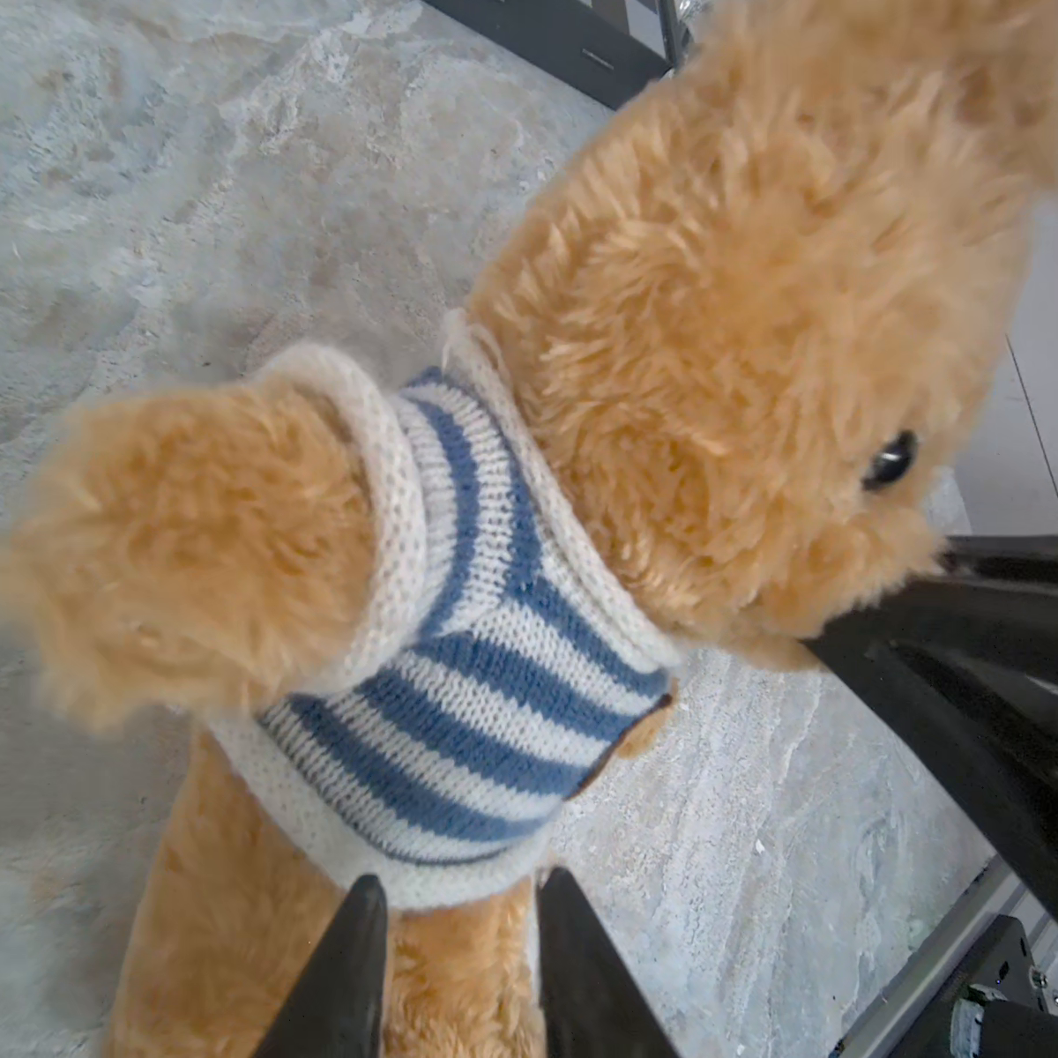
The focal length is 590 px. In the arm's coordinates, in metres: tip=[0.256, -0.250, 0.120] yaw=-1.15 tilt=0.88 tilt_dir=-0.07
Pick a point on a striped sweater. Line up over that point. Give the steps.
Striped sweater: pixel (416, 769)
Going straight down, the gripper lands at: (388, 876)
Offset right in the image ≈ 0.000 m
Offset up in the image ≈ 0.019 m
Image right, in the arm's axes = (cos(yaw), sin(yaw)) = (cos(-1.15), sin(-1.15)) = (0.408, -0.913)
Image up, in the arm's axes = (-sin(yaw), cos(yaw)) = (0.913, 0.408)
Move = offset right · image right + offset up · image up = 0.000 · (0.408, -0.913) + 0.019 · (0.913, 0.408) = (0.017, 0.008) m
Goal = tip + move = (0.256, -0.250) + (0.017, 0.008) = (0.273, -0.242) m
Distance to move = √(0.017² + 0.008²) = 0.019 m
Already lined up (within 0.02 m)? 0.019 < 0.02, so yes
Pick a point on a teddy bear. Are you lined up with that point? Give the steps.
Teddy bear: pixel (416, 585)
Going straight down, the gripper lands at: (388, 876)
Offset right in the image ≈ -0.014 m (measured parallel to the ground, though from here the point appears right of the landing spot)
Offset up in the image ≈ 0.045 m
Image right, in the arm's axes = (cos(yaw), sin(yaw)) = (cos(-1.15), sin(-1.15)) = (0.408, -0.913)
Image up, in the arm's axes = (-sin(yaw), cos(yaw)) = (0.913, 0.408)
Move = offset right · image right + offset up · image up = -0.014 · (0.408, -0.913) + 0.045 · (0.913, 0.408) = (0.035, 0.031) m
Goal = tip + move = (0.256, -0.250) + (0.035, 0.031) = (0.291, -0.219) m
Distance to move = √(0.035² + 0.031²) = 0.047 m
Lined up (within 0.02 m)? 0.047 ≥ 0.02, so no
